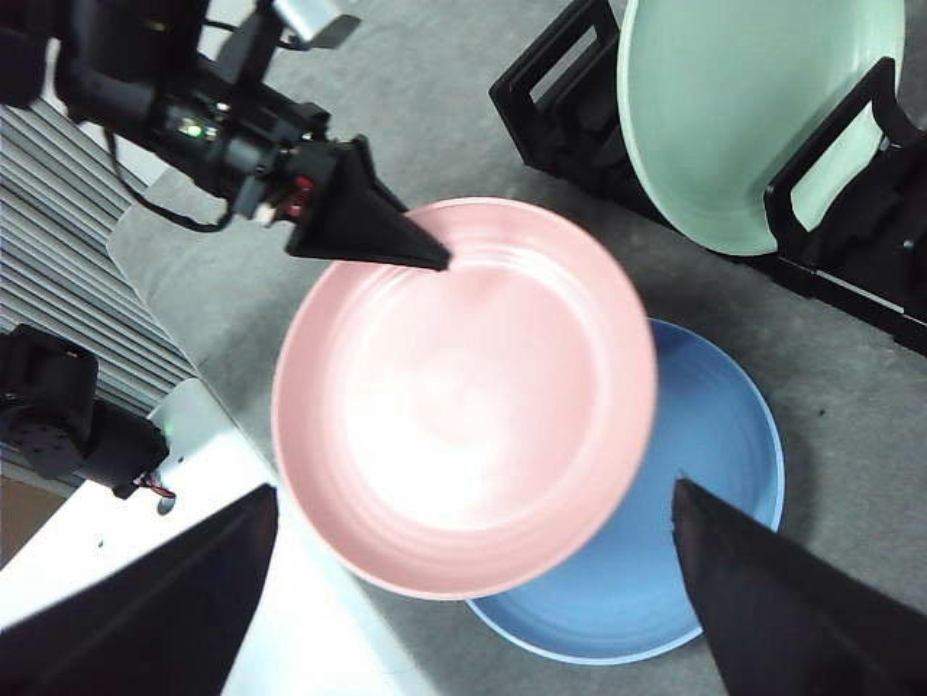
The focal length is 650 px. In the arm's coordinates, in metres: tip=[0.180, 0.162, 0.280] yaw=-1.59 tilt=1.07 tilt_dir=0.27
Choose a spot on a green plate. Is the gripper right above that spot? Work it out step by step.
Green plate: pixel (739, 118)
Where the gripper would land: below the picture
Gap right in the picture ≈ 0.085 m
Gap up in the picture ≈ 0.279 m
Picture right, in the arm's axes = (cos(yaw), sin(yaw)) = (cos(-1.59), sin(-1.59)) = (-0.019, -1.000)
Picture up, in the arm's axes = (-sin(yaw), cos(yaw)) = (1.000, -0.019)
Move = gap right * picture right + gap up * picture up = 0.085 * (-0.019, -1.000) + 0.279 * (1.000, -0.019) = (0.277, -0.090) m
New position = tip + move = (0.180, 0.162) + (0.277, -0.090) = (0.457, 0.072) m
Distance to move = sqrt(0.277^2 + (-0.090)^2) = 0.291 m
Lined up (within 0.02 m)? 0.291 >= 0.02, so no
